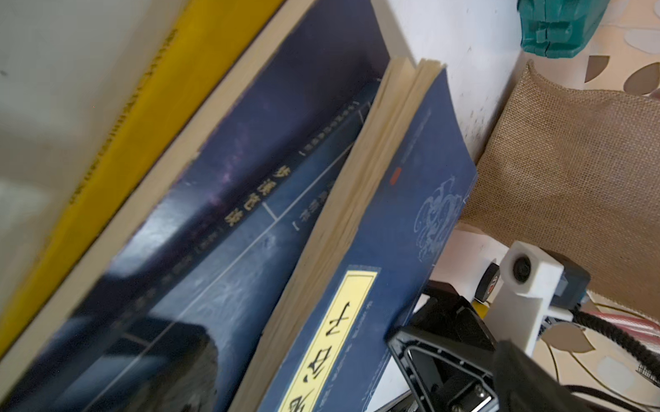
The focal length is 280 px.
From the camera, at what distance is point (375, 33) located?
0.104m

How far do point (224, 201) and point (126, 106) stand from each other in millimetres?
40

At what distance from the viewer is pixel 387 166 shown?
101 mm

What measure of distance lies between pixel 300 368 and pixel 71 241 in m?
0.087

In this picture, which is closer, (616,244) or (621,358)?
(616,244)

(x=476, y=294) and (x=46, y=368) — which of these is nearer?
(x=46, y=368)

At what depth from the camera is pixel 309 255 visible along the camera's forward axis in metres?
0.112

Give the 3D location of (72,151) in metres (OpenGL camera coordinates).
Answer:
(-0.075, 0.015, -0.089)

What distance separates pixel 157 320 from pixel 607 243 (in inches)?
13.36

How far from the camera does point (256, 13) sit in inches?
3.58

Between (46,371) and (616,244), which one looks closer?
(46,371)

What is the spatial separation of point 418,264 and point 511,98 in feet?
0.751

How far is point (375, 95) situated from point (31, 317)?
131mm

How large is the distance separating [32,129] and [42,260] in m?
0.036

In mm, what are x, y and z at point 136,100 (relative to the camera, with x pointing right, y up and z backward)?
(-57, 30, -87)

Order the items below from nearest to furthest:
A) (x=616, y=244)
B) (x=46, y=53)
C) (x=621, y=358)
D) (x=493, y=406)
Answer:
(x=46, y=53) → (x=493, y=406) → (x=616, y=244) → (x=621, y=358)

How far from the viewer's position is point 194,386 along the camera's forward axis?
0.087m

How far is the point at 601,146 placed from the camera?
0.784ft

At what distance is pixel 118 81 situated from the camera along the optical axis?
0.088 metres

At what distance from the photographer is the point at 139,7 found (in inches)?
3.32

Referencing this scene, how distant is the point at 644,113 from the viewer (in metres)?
0.215

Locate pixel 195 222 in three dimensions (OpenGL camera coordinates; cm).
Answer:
(-4.1, -0.4, -8.9)

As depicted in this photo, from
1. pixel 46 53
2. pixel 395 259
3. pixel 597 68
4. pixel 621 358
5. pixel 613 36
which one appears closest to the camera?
pixel 46 53
